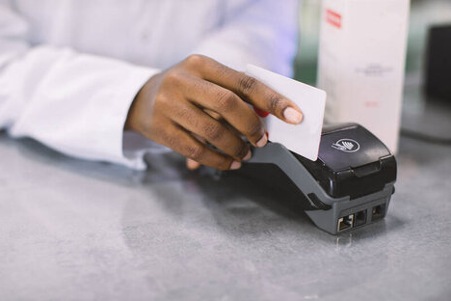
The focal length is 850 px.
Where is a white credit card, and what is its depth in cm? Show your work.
Pixel: (308, 108)
Endpoints: (250, 64), (316, 159)
Size in the image = √((316 - 250)² + (159 - 64)²) = 116 px
True size ≈ 9.0 cm
Depth = focal length × true size / size in the image = 850 × 9.0 / 116 = 65.9 cm
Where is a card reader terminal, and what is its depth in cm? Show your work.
Pixel: (331, 177)
Endpoints: (240, 170), (394, 181)
Size in the image = √((394 - 240)² + (181 - 170)²) = 154 px
True size ≈ 12.3 cm
Depth = focal length × true size / size in the image = 850 × 12.3 / 154 = 67.9 cm
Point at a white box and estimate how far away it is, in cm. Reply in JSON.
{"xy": [364, 58], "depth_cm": 77.8}
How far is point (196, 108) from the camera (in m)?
0.717
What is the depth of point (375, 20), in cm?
76.9
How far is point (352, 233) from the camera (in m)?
0.677
